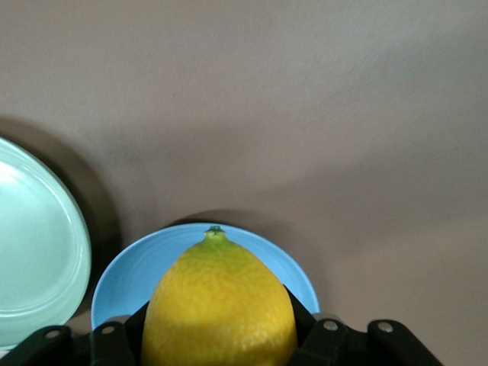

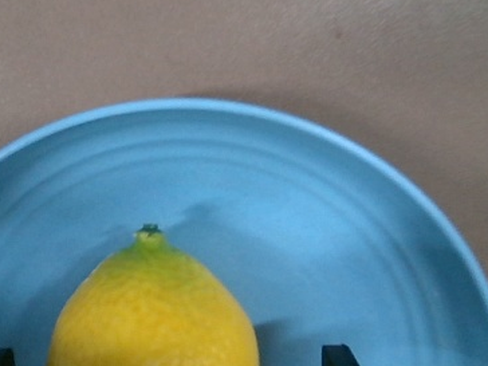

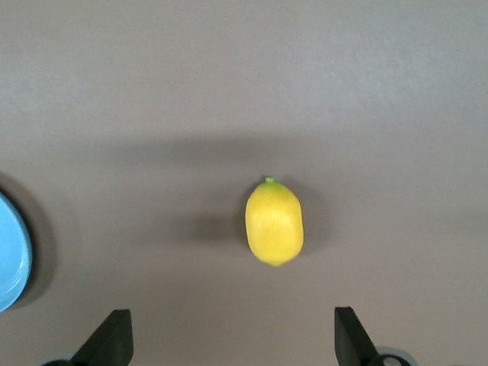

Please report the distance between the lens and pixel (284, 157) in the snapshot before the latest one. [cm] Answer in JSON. {"answer_cm": 15.4}
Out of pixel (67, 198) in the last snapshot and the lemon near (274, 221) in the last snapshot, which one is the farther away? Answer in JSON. {"answer": "pixel (67, 198) in the last snapshot"}
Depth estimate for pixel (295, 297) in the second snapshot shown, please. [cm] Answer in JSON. {"answer_cm": 17.2}
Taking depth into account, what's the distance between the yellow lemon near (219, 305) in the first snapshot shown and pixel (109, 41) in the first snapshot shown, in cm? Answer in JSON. {"answer_cm": 21.1}
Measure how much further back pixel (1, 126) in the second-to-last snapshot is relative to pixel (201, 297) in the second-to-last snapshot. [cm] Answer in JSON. {"answer_cm": 3.0}
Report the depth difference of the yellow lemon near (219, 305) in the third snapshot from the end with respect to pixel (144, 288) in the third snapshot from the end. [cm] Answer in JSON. {"answer_cm": -16.6}
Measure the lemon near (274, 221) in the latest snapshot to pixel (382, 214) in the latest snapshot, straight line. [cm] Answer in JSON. {"answer_cm": 12.6}
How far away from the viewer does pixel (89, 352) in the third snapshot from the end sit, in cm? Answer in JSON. {"answer_cm": 10.0}
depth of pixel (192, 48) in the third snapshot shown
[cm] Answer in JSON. {"answer_cm": 36.4}
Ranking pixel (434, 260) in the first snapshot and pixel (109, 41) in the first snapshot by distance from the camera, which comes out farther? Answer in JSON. {"answer": "pixel (434, 260) in the first snapshot"}
